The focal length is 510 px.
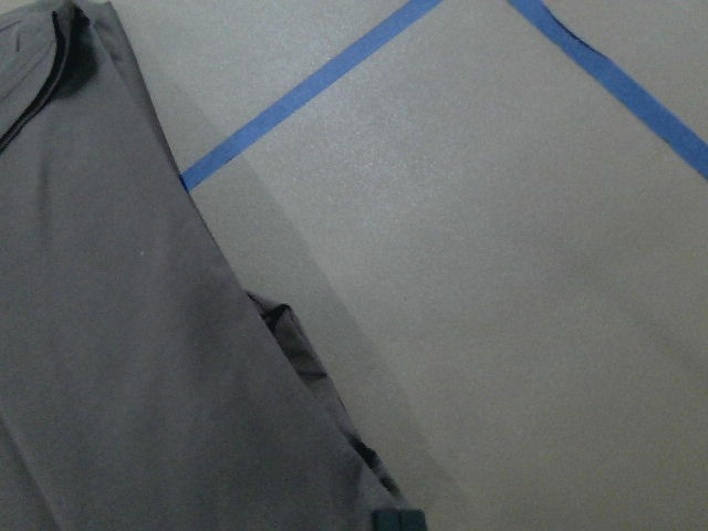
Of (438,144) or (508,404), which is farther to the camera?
(438,144)

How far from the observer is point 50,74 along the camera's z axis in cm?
25.0

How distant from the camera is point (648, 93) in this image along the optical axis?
196 millimetres

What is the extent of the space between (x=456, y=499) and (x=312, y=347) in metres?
0.07

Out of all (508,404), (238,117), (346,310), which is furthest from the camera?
(238,117)

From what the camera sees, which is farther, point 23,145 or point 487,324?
point 23,145

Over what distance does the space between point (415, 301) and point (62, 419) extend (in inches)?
5.83

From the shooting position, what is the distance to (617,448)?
0.539 feet

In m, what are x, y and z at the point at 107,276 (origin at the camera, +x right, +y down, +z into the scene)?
(-0.106, 0.005, 0.218)

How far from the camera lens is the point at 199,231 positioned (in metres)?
0.21

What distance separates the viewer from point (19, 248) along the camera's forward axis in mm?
232

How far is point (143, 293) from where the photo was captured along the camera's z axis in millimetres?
213

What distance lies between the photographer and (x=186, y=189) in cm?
22.7

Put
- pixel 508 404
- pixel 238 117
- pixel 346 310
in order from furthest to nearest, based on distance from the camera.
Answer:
pixel 238 117 → pixel 346 310 → pixel 508 404

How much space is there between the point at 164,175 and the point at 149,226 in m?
0.02

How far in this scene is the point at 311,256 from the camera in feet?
0.67

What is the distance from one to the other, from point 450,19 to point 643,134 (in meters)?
0.09

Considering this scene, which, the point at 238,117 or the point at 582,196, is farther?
the point at 238,117

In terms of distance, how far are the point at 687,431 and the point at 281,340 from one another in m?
0.14

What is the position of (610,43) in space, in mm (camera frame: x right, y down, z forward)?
(102, -88, 205)

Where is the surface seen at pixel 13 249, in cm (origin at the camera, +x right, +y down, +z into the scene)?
(-15.6, -0.7, 23.3)

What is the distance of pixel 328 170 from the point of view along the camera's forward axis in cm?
21.4
